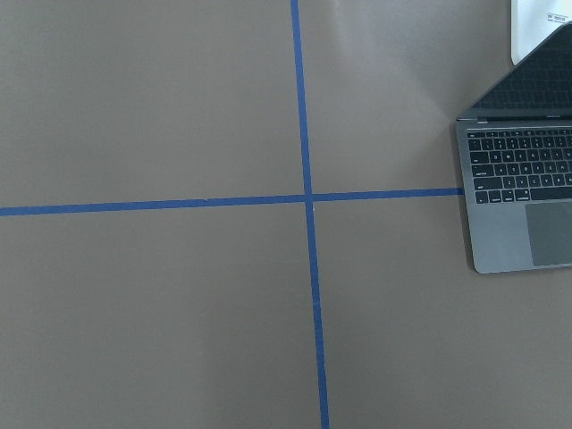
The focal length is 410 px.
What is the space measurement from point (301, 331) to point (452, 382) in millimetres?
208

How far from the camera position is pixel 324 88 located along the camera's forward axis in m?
0.571

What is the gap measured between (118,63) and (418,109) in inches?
16.18

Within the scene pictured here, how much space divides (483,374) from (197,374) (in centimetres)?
36.7

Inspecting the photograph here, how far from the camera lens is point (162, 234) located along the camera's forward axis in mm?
522

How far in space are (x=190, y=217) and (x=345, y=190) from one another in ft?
0.674

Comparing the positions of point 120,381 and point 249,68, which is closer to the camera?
point 120,381

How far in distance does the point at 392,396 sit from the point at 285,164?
0.327 m

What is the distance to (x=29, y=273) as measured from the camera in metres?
0.499

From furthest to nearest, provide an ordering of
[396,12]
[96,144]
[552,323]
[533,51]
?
[396,12]
[552,323]
[96,144]
[533,51]

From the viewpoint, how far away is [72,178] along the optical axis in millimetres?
519

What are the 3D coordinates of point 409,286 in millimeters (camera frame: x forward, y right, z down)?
(547, 163, 93)

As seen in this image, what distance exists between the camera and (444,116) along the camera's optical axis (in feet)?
1.918

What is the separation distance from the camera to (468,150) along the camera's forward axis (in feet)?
1.889

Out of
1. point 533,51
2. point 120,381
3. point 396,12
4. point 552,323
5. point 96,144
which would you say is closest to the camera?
point 533,51

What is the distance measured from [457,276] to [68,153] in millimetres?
529

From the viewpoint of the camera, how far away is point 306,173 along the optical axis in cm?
55.2

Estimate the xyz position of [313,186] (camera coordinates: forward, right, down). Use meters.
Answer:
(0.551, 0.036, -0.040)

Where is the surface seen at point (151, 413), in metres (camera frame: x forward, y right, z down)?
(0.493, -0.160, 0.235)

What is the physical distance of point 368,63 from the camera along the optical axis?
0.583 metres

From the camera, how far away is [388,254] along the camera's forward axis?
549 millimetres

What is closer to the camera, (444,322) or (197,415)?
(197,415)

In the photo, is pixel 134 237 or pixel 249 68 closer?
pixel 134 237
